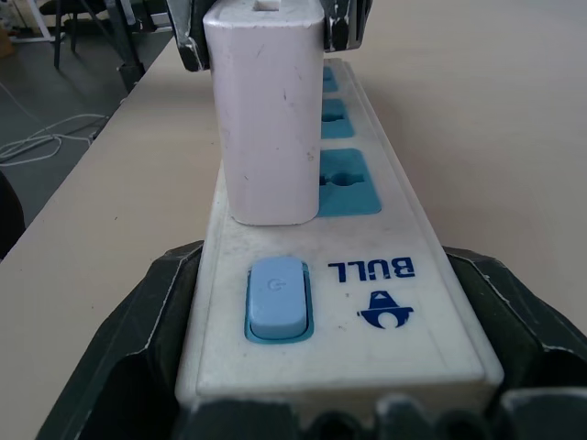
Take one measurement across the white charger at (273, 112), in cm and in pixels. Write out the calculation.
True span ~ 2.2 cm
Opposite edges: (216, 112), (321, 112)
Span in pixels = 321 - 216 = 105 px
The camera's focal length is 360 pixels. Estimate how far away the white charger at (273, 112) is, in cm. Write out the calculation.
Distance from the camera = focal length * true span / span in pixels = 360 * 2.2 / 105 = 7.5 cm
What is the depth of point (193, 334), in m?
0.07
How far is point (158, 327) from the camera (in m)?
0.06
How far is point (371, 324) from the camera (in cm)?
6.7
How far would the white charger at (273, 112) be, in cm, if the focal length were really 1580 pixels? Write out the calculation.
Distance from the camera = focal length * true span / span in pixels = 1580 * 2.2 / 105 = 33.1 cm
